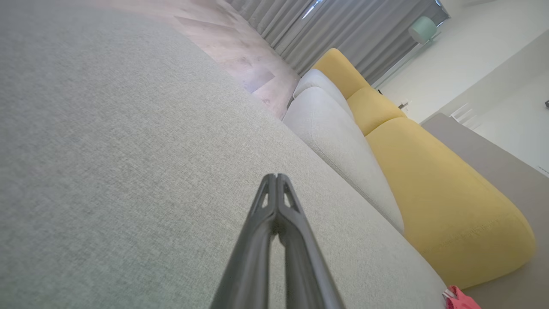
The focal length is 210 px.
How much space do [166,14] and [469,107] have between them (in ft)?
7.43

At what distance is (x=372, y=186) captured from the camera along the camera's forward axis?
74.1cm

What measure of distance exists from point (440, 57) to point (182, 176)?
119.90 inches

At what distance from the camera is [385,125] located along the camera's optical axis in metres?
1.56

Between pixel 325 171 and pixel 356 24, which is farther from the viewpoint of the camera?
pixel 356 24

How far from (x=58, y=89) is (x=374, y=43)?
3775 millimetres

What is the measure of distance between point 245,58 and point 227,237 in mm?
2024

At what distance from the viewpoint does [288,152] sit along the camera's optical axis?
0.35 metres

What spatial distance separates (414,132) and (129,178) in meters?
1.50

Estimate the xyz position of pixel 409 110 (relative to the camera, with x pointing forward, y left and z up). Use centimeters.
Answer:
(200.6, -131.5, 51.7)

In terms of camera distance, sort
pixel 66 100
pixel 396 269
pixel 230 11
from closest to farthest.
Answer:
pixel 66 100 → pixel 396 269 → pixel 230 11

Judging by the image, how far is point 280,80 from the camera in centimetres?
229.4

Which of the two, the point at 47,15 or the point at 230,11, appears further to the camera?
the point at 230,11

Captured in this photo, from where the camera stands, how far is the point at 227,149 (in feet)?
0.78

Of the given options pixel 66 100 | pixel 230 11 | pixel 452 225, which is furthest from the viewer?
pixel 230 11

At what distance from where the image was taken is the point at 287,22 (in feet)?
10.21

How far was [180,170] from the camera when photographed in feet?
0.58

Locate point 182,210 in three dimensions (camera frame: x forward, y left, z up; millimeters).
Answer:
(155, 68, -35)

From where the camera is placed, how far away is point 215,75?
356 mm

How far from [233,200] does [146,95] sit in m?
0.13

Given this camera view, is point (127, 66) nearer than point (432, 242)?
Yes

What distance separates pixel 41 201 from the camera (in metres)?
0.10

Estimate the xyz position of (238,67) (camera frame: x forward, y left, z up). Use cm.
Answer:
(160.7, 27.7, 74.0)
